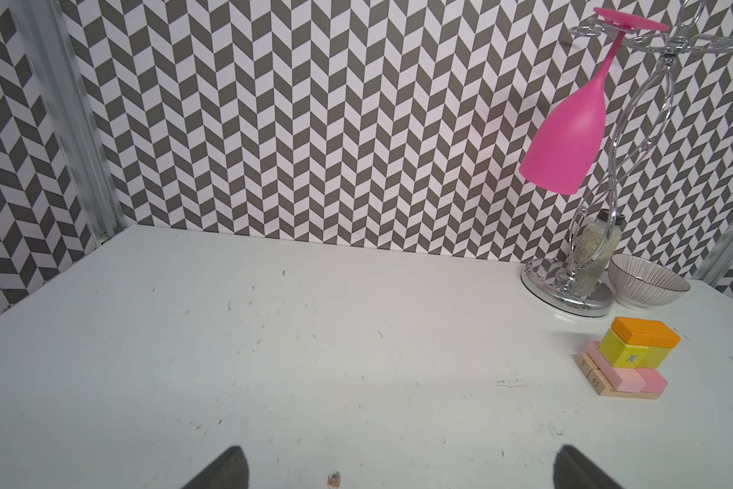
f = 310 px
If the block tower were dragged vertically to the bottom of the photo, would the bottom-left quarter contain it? no
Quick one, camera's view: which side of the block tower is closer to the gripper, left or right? left
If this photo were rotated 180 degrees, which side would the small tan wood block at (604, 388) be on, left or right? left
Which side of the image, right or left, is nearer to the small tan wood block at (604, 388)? right
